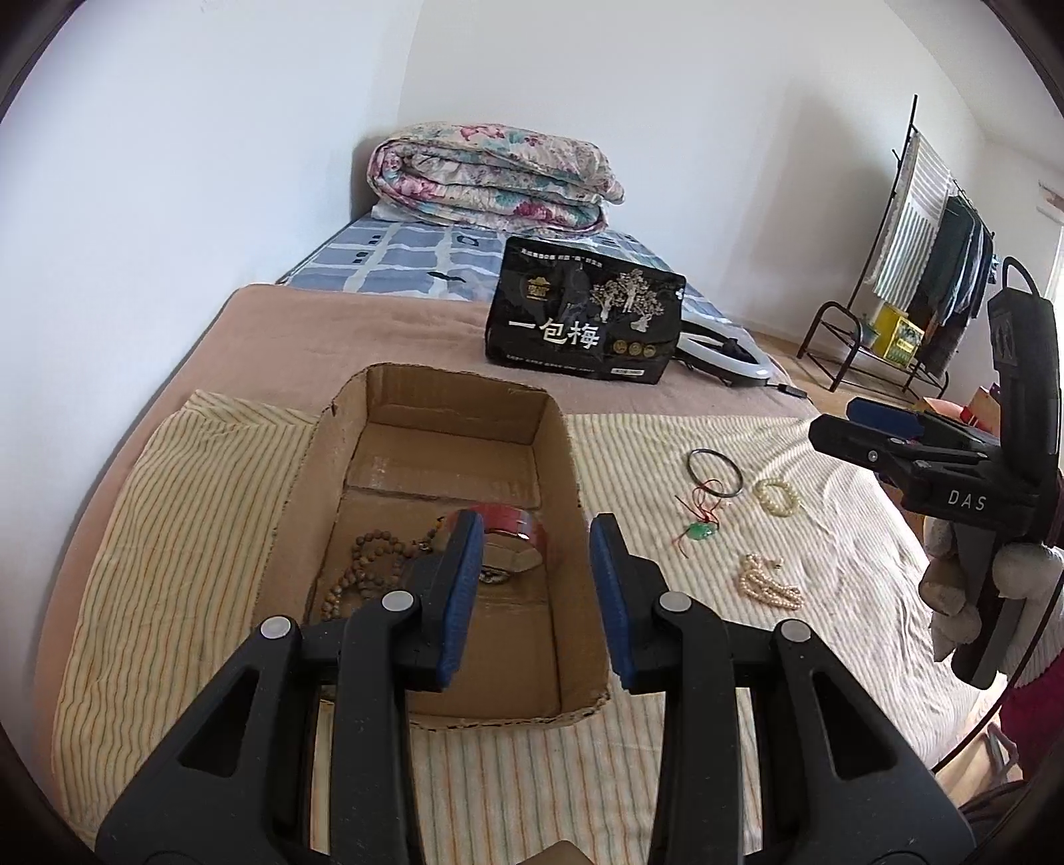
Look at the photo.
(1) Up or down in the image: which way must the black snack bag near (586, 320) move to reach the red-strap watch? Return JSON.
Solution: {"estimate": "down"}
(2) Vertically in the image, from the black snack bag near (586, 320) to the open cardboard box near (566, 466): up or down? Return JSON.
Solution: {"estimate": "down"}
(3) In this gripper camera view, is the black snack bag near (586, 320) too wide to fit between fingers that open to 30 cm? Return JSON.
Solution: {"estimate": false}
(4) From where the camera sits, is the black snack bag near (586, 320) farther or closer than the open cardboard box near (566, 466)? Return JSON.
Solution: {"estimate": "farther"}
